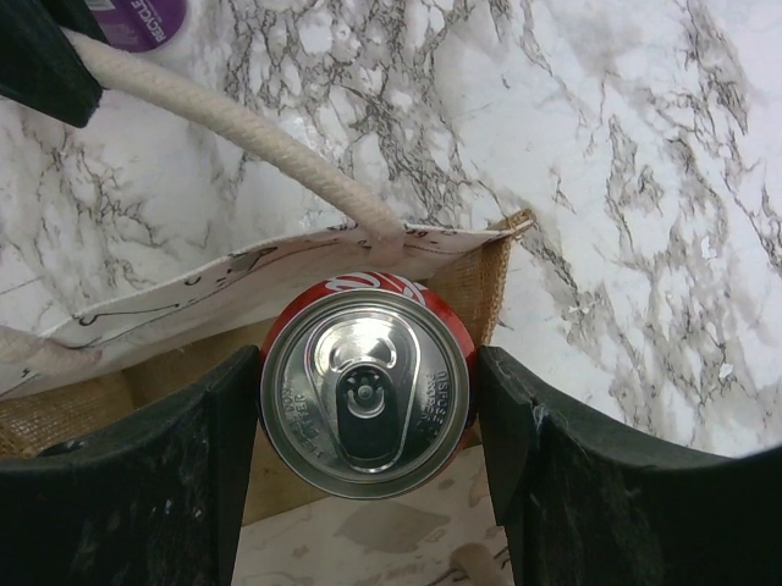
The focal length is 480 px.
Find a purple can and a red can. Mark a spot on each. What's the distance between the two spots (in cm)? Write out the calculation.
Purple can: at (137, 25), depth ~ 27.0 cm
Red can: at (364, 403), depth ~ 12.3 cm
Difference across the image ~ 22.8 cm
Depth difference = 27.0 - 12.3 = 14.7 cm
Distance = sqrt(difference across the image**2 + depth difference**2) = sqrt(22.8**2 + 14.7**2) = 27.1 cm
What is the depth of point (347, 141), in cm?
31.1
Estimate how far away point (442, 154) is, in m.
0.317
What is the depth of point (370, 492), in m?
0.123
